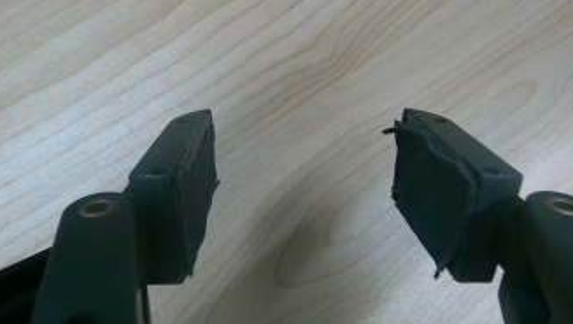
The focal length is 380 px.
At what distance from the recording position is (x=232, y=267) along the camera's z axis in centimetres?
13.0

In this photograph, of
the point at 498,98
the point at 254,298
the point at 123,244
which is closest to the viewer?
the point at 123,244

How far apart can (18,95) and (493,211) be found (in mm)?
163

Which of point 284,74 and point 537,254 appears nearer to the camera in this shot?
point 537,254

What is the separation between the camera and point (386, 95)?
5.84 inches

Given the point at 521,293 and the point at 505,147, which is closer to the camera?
the point at 521,293

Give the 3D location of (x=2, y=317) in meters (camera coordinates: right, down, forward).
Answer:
(-0.048, 0.027, 0.064)

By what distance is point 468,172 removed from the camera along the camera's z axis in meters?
0.076

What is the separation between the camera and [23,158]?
0.137 m

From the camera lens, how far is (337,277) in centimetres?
13.0

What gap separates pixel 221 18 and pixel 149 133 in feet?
0.185

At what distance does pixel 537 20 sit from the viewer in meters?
0.159

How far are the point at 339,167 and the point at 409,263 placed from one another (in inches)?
1.61

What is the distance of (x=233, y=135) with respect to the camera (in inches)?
5.60

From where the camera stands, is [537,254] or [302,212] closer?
[537,254]

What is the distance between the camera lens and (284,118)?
0.145 m

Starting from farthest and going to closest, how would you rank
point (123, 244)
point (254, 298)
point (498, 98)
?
point (498, 98) → point (254, 298) → point (123, 244)

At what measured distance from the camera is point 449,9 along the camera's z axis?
0.524 feet

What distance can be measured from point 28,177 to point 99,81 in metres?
0.044

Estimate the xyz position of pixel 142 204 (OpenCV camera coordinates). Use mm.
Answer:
(-29, 8, 75)

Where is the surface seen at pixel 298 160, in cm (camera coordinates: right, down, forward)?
(0.4, -0.1, 14.0)

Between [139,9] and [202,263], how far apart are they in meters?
0.106

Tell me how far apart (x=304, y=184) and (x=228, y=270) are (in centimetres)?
3.9
